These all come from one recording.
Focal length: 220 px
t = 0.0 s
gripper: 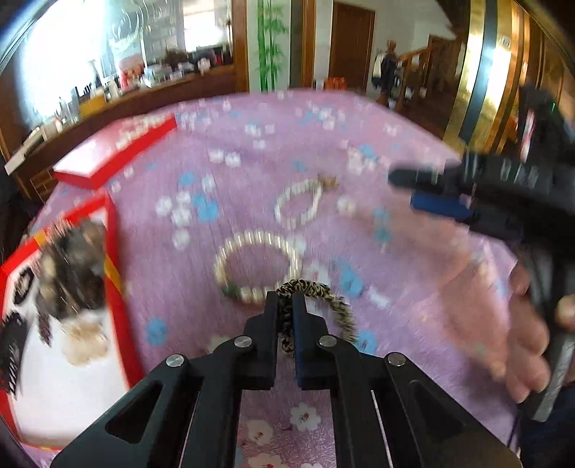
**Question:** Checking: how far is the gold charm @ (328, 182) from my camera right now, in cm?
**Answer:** About 25.4 cm

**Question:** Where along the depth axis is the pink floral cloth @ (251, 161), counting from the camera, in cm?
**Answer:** About 28.4 cm

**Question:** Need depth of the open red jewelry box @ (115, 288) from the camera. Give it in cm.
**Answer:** About 13.8 cm

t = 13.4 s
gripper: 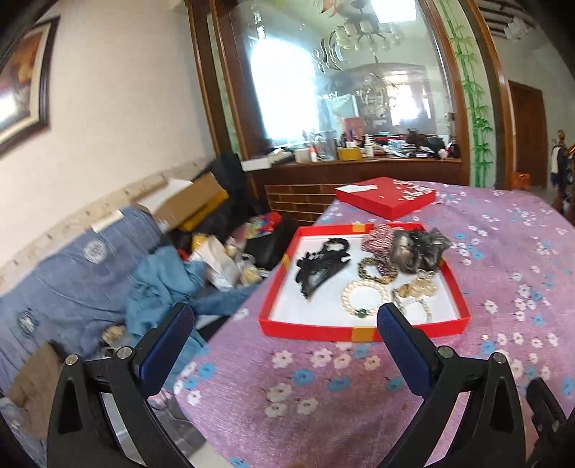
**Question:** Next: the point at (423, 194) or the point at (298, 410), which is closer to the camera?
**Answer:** The point at (298, 410)

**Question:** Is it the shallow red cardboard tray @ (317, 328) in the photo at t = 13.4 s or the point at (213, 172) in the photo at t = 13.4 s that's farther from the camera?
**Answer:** The point at (213, 172) in the photo at t = 13.4 s

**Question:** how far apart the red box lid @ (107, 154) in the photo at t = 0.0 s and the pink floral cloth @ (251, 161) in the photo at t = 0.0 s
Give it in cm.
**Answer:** About 26.4 cm

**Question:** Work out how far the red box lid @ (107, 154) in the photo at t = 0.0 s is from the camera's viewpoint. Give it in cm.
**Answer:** About 26.5 cm

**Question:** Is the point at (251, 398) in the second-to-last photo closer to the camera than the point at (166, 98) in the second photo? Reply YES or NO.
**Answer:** YES

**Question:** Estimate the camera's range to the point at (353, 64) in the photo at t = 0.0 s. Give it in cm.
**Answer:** About 317.2 cm

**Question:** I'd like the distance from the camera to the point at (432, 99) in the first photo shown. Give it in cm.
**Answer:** About 196.6 cm

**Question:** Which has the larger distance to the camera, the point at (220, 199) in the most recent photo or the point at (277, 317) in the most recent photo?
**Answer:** The point at (220, 199) in the most recent photo

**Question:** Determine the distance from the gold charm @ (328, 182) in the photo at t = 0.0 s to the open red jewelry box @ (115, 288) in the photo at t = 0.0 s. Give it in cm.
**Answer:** About 24.8 cm

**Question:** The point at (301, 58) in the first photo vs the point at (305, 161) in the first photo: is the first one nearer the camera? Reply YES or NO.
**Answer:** NO

